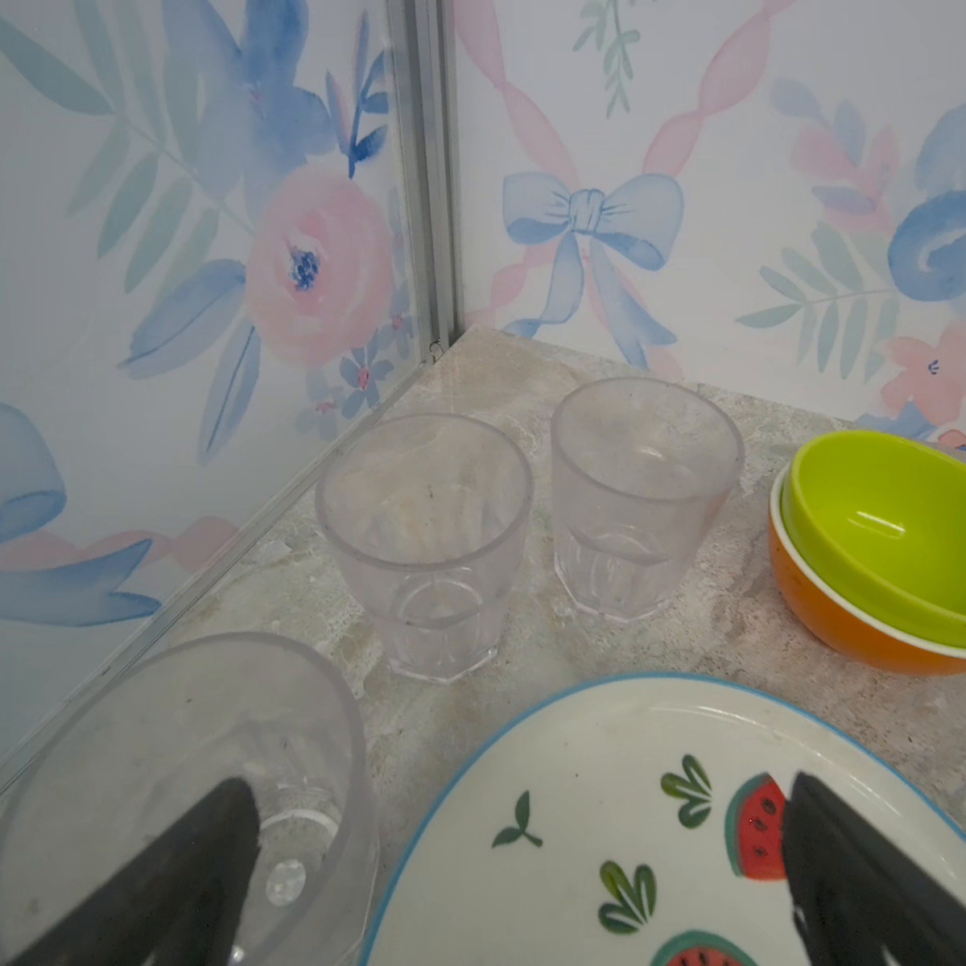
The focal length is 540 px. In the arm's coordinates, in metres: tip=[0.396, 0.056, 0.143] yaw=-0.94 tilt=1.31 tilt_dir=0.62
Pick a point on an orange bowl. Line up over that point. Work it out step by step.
Orange bowl: at (873, 635)
Where the gripper would land: (507, 942)
Offset right in the picture: about 0.147 m
Offset up in the picture: about 0.089 m
Picture right, in the arm's axes = (cos(yaw), sin(yaw)) = (cos(-0.94), sin(-0.94)) = (0.590, -0.808)
Picture up, in the arm's axes = (-sin(yaw), cos(yaw)) = (0.808, 0.590)
Move = offset right * picture right + offset up * picture up = 0.147 * (0.590, -0.808) + 0.089 * (0.808, 0.590) = (0.159, -0.066) m
Target = tip + move = (0.396, 0.056) + (0.159, -0.066) = (0.555, -0.010) m
Distance to move = sqrt(0.159^2 + (-0.066)^2) = 0.172 m
Lined up before moving (within 0.02 m)? 0.172 >= 0.02, so no
